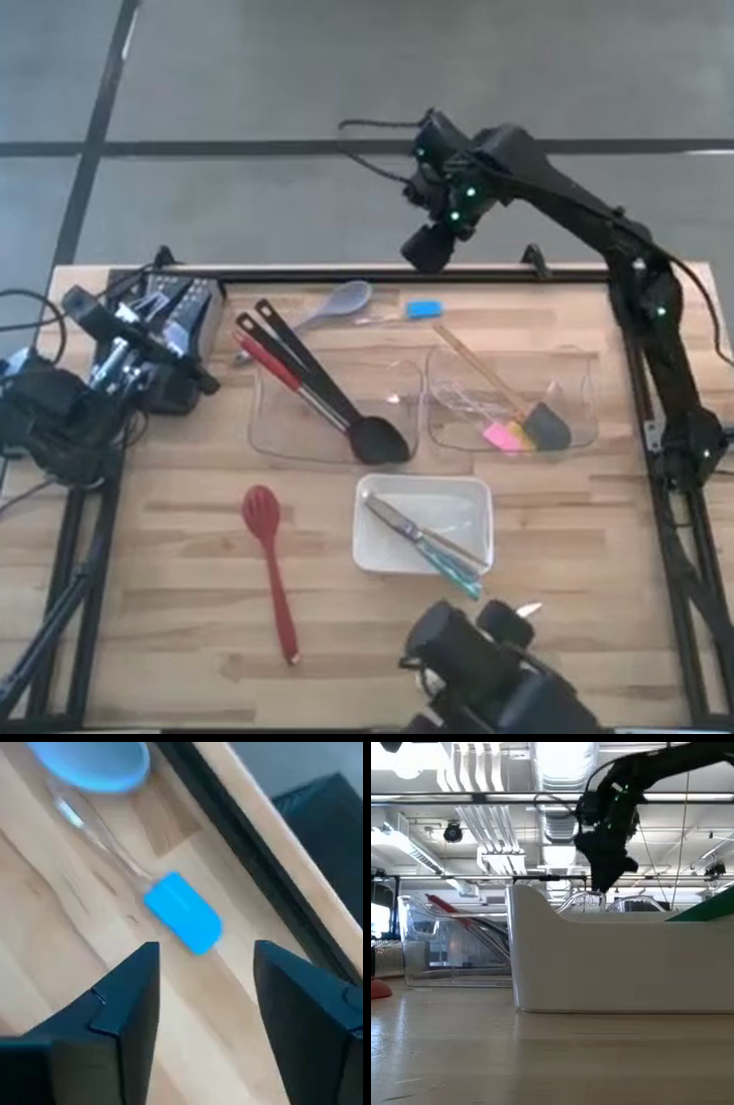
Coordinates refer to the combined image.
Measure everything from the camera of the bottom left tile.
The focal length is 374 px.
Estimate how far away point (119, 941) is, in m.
0.281
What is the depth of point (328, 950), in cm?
26.0
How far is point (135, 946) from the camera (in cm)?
28.1
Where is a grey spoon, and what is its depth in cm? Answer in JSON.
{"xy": [72, 742], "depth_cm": 25.9}
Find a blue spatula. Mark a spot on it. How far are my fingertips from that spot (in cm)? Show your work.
Where the fingertips would meet: at (215, 960), depth ≈ 10.9 cm
Blue spatula: at (185, 914), depth ≈ 27.2 cm
Forward = object depth - fingertip depth = 27.2 - 10.9 = 16.3 cm
Right of the fingertips ≈ -0.6 cm
Down from the fingertips ≈ -0.6 cm
Total distance = sqrt(forward^2 + right^2 + down^2) = sqrt(16.3^2 + (-0.6)^2 + (-0.6)^2) = 16.3 cm
